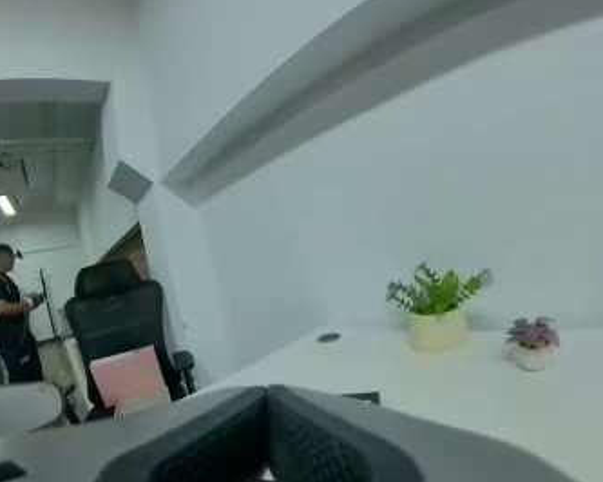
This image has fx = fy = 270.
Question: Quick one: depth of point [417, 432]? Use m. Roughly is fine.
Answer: 0.06 m

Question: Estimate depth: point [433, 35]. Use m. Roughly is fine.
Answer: 0.52 m

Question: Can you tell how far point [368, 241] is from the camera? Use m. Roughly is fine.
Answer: 0.73 m

